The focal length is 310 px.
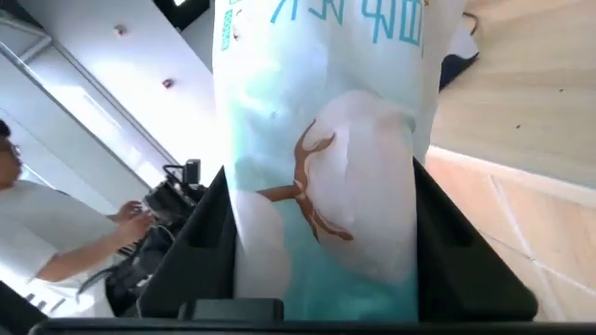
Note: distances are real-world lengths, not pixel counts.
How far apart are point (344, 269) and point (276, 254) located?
18mm

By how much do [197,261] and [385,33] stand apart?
0.259ft

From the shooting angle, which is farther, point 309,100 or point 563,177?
point 563,177

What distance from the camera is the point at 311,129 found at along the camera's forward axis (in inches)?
3.15

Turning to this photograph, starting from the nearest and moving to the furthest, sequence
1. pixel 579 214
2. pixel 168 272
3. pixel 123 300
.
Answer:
pixel 168 272, pixel 579 214, pixel 123 300

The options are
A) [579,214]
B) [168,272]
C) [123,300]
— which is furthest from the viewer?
[123,300]

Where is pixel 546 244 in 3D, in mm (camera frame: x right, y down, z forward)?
(233, 70, 288)

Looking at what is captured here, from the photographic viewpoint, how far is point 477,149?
1.025ft

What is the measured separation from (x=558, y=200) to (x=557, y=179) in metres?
0.017

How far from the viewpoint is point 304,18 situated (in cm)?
8.3

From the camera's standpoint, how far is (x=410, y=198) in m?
0.081

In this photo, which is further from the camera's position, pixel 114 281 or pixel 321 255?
pixel 114 281

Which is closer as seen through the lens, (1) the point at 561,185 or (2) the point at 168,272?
(2) the point at 168,272

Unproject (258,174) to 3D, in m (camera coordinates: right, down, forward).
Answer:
(-0.011, 0.001, 0.082)

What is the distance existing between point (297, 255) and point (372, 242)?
0.064 feet

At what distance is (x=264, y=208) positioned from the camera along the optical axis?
0.265 feet

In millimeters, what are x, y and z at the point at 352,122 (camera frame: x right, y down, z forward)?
(14, -12, 79)

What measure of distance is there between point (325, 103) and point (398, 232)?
0.038m

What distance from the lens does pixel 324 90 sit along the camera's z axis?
0.081 meters

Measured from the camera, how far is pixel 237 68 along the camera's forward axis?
0.285 ft

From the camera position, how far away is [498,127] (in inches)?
12.39

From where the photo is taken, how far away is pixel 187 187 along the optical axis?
0.551 meters
